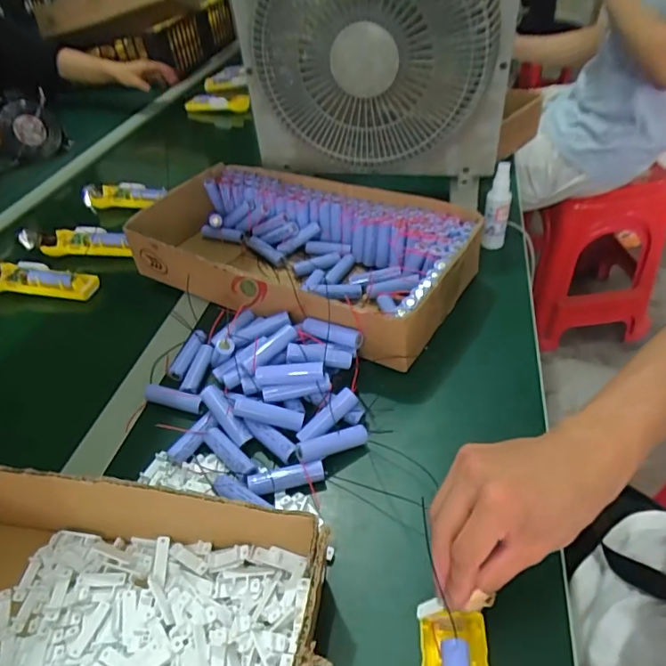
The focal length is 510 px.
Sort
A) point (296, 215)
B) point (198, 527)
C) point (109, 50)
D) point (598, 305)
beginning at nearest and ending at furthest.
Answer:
1. point (198, 527)
2. point (296, 215)
3. point (109, 50)
4. point (598, 305)

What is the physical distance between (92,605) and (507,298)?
1.695 ft

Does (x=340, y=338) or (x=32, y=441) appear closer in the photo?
(x=340, y=338)

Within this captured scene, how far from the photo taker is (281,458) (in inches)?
18.02

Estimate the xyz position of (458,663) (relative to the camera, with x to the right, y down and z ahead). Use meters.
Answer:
(0.077, 0.202, 0.313)

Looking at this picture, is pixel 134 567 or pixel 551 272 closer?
pixel 134 567

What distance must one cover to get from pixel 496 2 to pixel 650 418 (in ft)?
1.90

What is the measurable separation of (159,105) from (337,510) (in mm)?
1206

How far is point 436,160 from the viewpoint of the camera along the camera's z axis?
77.0 cm

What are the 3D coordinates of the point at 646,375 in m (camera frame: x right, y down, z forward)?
(0.224, 0.030, 0.366)

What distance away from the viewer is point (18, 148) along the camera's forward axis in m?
1.09

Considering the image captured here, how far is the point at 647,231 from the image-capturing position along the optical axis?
1.43 meters

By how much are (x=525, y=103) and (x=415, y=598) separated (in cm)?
86.1

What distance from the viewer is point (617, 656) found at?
42.7 centimetres

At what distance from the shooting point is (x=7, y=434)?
0.73 metres

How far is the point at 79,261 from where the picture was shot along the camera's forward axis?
2.593 ft

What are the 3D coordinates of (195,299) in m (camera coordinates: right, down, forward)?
(-0.180, -0.044, 0.669)

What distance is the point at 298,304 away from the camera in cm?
53.7

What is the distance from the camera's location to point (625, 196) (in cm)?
135.7

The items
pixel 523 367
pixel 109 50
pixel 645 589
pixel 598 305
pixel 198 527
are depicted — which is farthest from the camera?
pixel 598 305

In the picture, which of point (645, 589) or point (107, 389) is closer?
point (645, 589)

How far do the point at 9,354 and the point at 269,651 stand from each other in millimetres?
616

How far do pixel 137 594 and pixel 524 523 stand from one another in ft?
0.91
